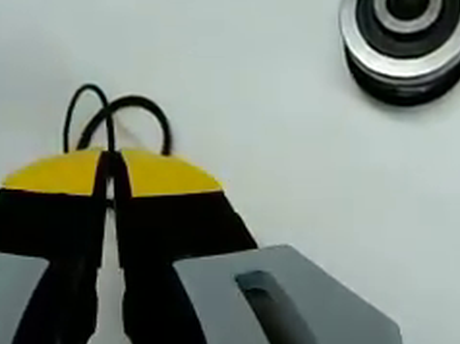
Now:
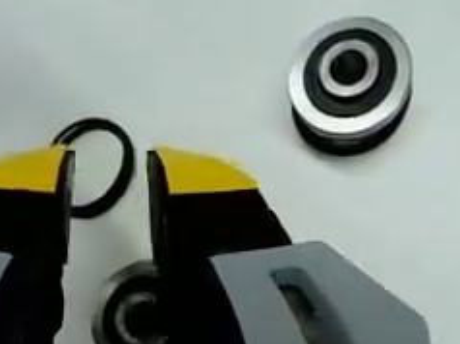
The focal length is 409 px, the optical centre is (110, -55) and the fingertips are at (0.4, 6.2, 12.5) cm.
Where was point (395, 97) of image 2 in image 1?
out of view
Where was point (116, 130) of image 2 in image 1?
[152, 106]
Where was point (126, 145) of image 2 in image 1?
[163, 122]
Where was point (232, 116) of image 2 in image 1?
[278, 75]
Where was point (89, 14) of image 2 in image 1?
out of view
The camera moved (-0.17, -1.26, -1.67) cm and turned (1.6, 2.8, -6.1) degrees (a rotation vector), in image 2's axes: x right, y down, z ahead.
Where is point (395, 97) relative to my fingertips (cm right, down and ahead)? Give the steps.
Same point in image 1: out of view, so can't triangulate
Estimated depth ≈ 9.3 cm
Right of the camera ≈ 8.4 cm
Down from the camera ≈ 4.5 cm
Offset = (right, down, depth) - fingertips = (8.4, 4.5, 9.3) - (0.4, 6.2, 12.5) = (8.0, -1.7, -3.2) cm
Is that point where the fingertips would close? no
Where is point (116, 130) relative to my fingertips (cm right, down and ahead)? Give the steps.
Same point in image 1: (152, 106)
Lens distortion: too large to triangulate
Estimated depth ≈ 16.1 cm
Right of the camera ≈ 0.3 cm
Down from the camera ≈ 7.8 cm
Offset = (right, down, depth) - fingertips = (0.3, 7.8, 16.1) - (0.4, 6.2, 12.5) = (-0.1, 1.6, 3.6) cm
Is that point where the fingertips would close? no
